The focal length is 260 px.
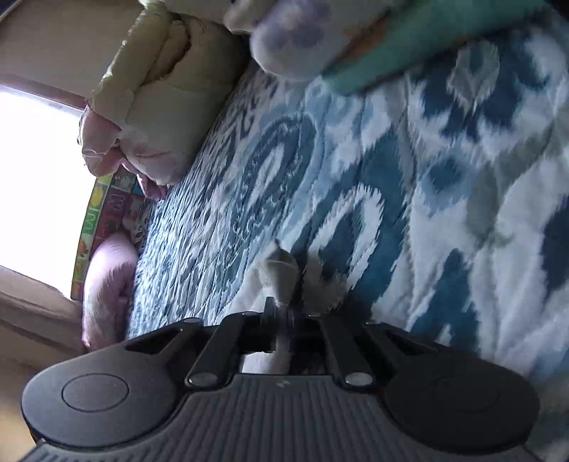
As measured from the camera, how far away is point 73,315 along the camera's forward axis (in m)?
1.367

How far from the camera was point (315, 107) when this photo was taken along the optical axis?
23.5cm

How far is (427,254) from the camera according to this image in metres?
0.106

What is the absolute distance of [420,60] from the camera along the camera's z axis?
12.9 cm

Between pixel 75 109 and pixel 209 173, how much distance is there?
1470 mm

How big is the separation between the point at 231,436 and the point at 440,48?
0.684 feet

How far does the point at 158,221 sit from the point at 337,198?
3.258 feet

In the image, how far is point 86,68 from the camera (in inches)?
40.25

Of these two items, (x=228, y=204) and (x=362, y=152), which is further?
(x=228, y=204)

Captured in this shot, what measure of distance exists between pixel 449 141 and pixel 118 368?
0.161 meters

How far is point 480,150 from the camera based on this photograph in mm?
92

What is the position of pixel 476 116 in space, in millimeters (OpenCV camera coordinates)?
(97, -62, 95)

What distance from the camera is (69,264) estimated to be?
1372 mm

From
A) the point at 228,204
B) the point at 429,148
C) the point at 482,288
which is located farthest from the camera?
the point at 228,204

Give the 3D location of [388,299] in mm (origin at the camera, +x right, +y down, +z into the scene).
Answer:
(51, 28, 116)

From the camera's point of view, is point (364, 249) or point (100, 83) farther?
point (100, 83)

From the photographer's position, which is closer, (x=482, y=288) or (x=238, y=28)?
(x=482, y=288)

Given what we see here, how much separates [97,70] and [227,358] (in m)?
1.841

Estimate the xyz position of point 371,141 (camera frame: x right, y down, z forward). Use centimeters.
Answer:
(5.9, -6.5, 15.8)

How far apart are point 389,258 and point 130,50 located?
722mm

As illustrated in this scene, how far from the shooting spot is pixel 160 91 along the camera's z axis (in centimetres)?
52.8

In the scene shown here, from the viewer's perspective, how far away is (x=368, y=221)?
0.142m

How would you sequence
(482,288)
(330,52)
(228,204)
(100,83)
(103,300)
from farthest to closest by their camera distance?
(103,300)
(100,83)
(228,204)
(330,52)
(482,288)
